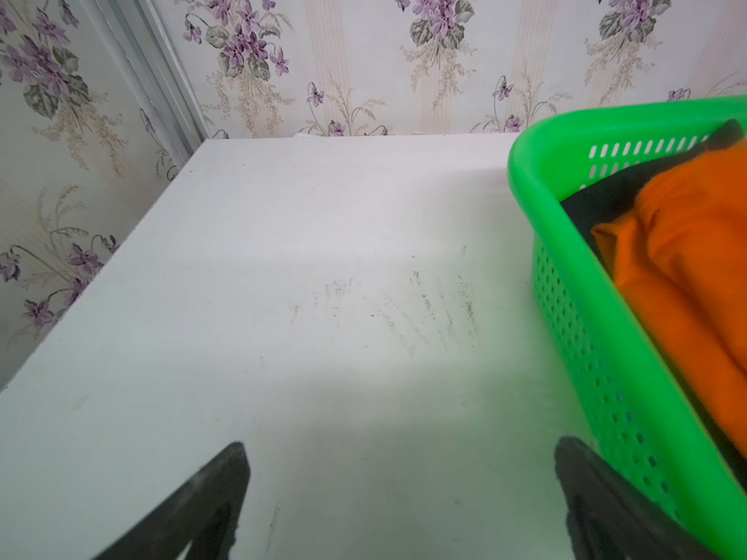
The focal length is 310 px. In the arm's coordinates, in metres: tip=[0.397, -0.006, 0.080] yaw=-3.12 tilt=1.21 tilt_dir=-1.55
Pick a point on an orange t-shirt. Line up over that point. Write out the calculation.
Orange t-shirt: at (730, 255)
Where the gripper would land: (406, 502)
Offset right in the image ≈ 0.149 m
Offset up in the image ≈ 0.076 m
Image right, in the arm's axes = (cos(yaw), sin(yaw)) = (cos(-3.12), sin(-3.12)) = (-1.000, -0.022)
Image up, in the arm's axes = (-sin(yaw), cos(yaw)) = (0.022, -1.000)
Move = offset right × image right + offset up × image up = 0.149 × (-1.000, -0.022) + 0.076 × (0.022, -1.000) = (-0.147, -0.079) m
New position = tip + move = (0.397, -0.006) + (-0.147, -0.079) = (0.250, -0.085) m
Distance to move = √((-0.147)² + (-0.079)²) = 0.167 m
Lined up before the move (within 0.02 m)? 0.167 ≥ 0.02, so no
